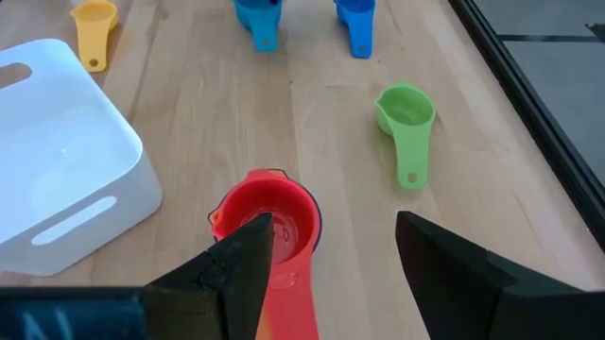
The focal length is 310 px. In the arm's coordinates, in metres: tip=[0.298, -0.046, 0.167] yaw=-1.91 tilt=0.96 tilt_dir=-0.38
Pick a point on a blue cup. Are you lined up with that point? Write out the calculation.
Blue cup: at (362, 24)
Going straight down, the gripper lands at: (304, 312)
Error right in the image: about 0.084 m
Error up in the image: about 0.382 m
Image right, in the arm's axes = (cos(yaw), sin(yaw)) = (cos(-1.91), sin(-1.91)) = (-0.333, -0.943)
Image up, in the arm's axes = (-sin(yaw), cos(yaw)) = (0.943, -0.333)
Move = error right * image right + error up * image up = 0.084 * (-0.333, -0.943) + 0.382 * (0.943, -0.333) = (0.332, -0.206) m
Goal = tip + move = (0.298, -0.046) + (0.332, -0.206) = (0.630, -0.252) m
Distance to move = sqrt(0.332^2 + (-0.206)^2) = 0.391 m
Lined up (within 0.02 m)? 0.391 >= 0.02, so no
